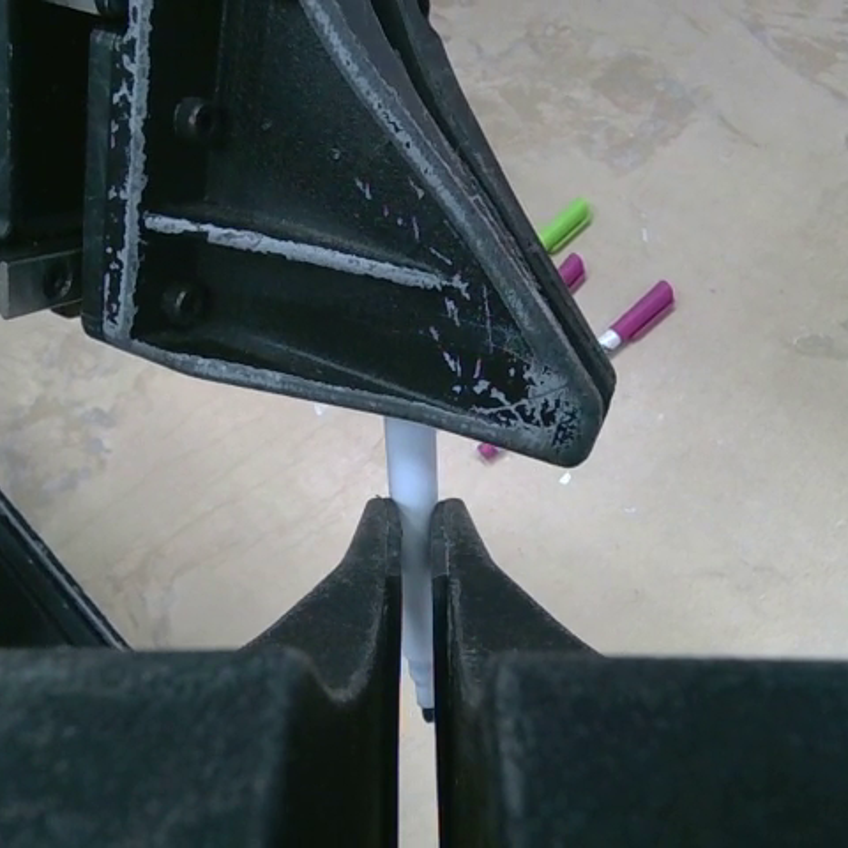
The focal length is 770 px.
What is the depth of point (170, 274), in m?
0.124
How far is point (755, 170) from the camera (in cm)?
45.0
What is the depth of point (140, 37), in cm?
10.5
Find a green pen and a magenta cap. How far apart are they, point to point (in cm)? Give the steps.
Green pen: pixel (566, 225), depth ≈ 45.5 cm
Magenta cap: pixel (649, 308), depth ≈ 42.3 cm
Offset in the image plane ≈ 6.8 cm
Depth offset = 45.5 − 42.3 = 3.2 cm
Distance = √(offset in the image plane² + depth offset²) = √(6.8² + 3.2²) = 7.5 cm
